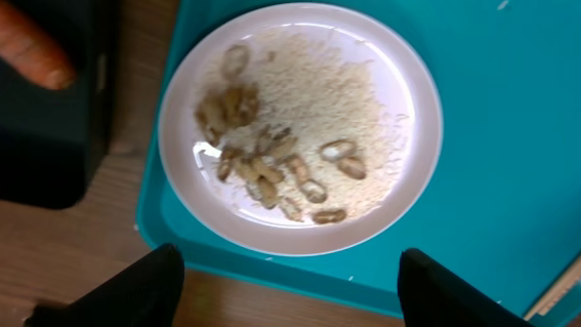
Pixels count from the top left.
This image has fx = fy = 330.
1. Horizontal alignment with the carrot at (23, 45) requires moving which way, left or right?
Left
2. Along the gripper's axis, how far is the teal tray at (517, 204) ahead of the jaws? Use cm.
About 15.4cm
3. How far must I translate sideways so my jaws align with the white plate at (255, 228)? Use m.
Left 0.029m
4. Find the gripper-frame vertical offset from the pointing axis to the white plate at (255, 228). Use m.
Down 0.107m
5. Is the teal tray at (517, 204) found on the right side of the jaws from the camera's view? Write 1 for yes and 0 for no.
1
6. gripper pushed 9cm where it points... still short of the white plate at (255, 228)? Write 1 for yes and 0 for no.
1
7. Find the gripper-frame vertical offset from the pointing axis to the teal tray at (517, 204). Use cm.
Down 9.4cm
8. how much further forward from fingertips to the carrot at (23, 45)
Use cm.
About 12.0cm
